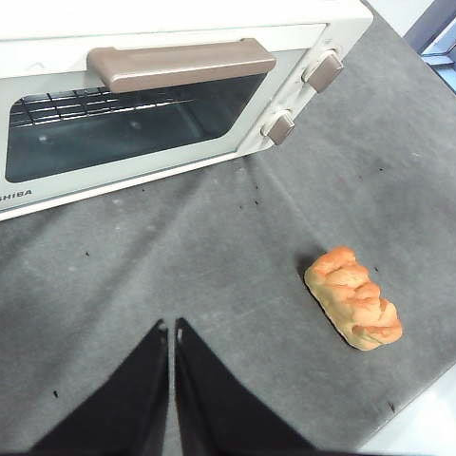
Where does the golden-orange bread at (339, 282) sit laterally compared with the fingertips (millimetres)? Right: 166 mm.
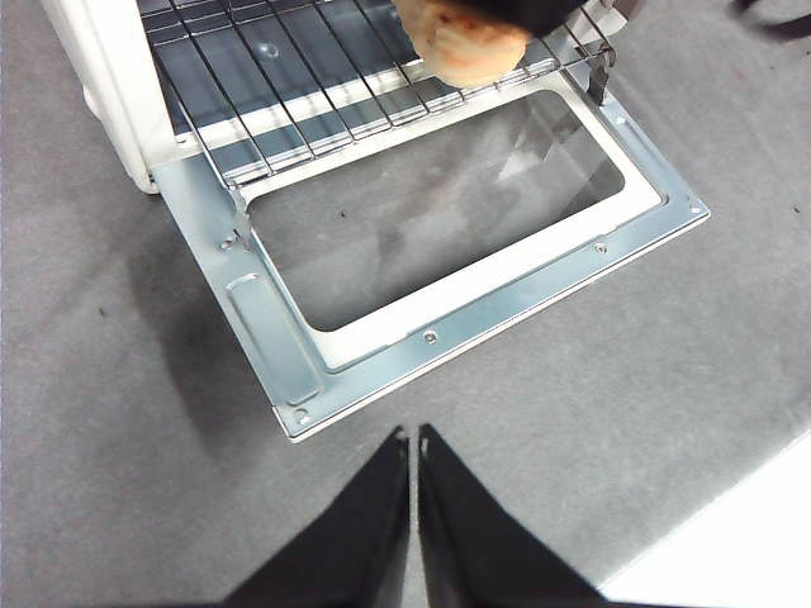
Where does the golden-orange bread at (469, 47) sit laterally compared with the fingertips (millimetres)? Right: 27 mm.
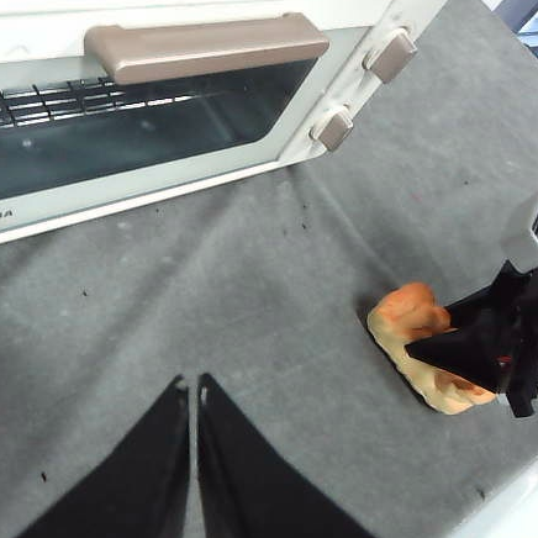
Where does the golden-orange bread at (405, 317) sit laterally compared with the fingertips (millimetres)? Right: 164 mm.
